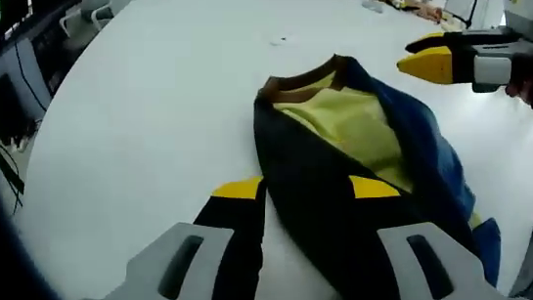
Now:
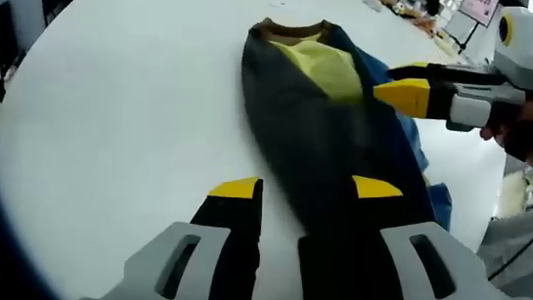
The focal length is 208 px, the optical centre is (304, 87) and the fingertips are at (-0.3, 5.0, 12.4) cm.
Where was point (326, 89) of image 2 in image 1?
[359, 158]
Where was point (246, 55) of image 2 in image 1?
[259, 135]
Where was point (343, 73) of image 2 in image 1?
[376, 134]
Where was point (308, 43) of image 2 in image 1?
[324, 94]
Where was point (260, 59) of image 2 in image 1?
[273, 137]
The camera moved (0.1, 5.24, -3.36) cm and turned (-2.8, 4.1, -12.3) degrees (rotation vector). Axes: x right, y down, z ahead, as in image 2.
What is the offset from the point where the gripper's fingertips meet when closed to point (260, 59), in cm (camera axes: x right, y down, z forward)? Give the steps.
Same point in image 1: (273, 137)
Lens distortion: small
With the camera's turn undone = (273, 137) rotated by (2.8, -4.1, 12.3) degrees = (249, 118)
Parallax in y = 118 - 59 = 59 px
Pixels from centre = 118 - 87 = 31 px
Depth = (focal length * move down - pixels from centre * move ahead) / parallax = (208 * 5.24 - 31 * (-3.36)) / 59 = (1089.92 - (-104.16)) / 59 = 1194.08 / 59 = 20.2 cm
Right of the camera: about -4.4 cm
Down from the camera: about -2.8 cm
From the fingertips = (right, down, depth) - fingertips = (-4.4, -2.8, 20.2) - (-0.3, 5.0, 12.4) = (-4.1, -7.8, 7.8) cm
Between the fingers? no
